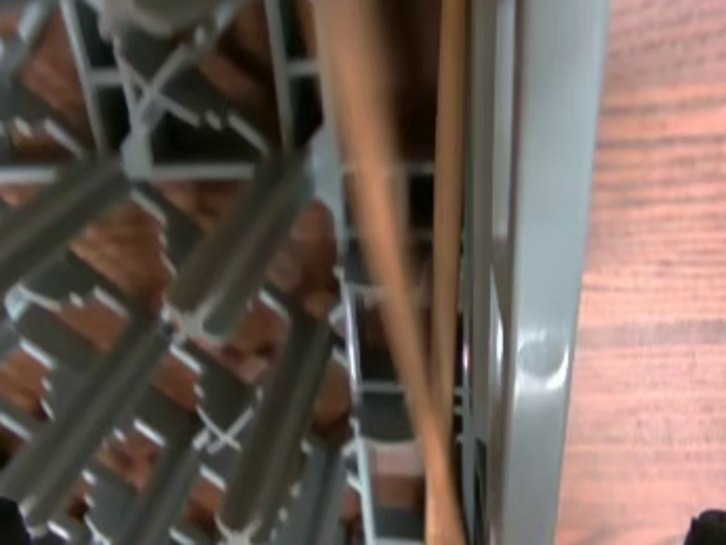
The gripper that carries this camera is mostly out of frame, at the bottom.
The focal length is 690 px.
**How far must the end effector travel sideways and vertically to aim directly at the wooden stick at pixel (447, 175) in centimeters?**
Right by 2.3 cm, up by 2.4 cm.

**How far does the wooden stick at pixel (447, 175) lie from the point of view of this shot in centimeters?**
17.0 cm.

